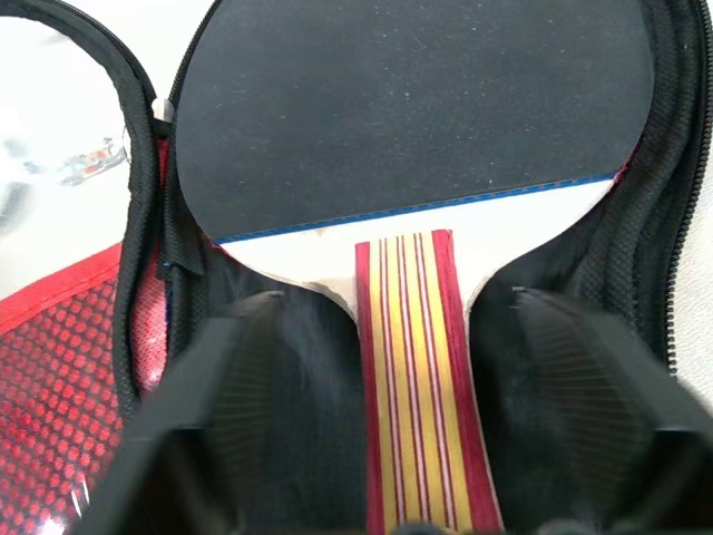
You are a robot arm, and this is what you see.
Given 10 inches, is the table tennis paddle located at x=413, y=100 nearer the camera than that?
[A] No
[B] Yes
[B]
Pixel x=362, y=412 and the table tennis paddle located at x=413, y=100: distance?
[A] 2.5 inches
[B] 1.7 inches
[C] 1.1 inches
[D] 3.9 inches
[D]
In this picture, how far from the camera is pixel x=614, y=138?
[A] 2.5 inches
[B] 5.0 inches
[B]
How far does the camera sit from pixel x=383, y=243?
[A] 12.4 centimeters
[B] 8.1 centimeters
[A]
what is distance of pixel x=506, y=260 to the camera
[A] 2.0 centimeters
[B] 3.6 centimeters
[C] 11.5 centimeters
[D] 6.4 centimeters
[C]
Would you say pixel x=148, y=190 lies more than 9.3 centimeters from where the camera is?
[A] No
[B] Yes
[B]
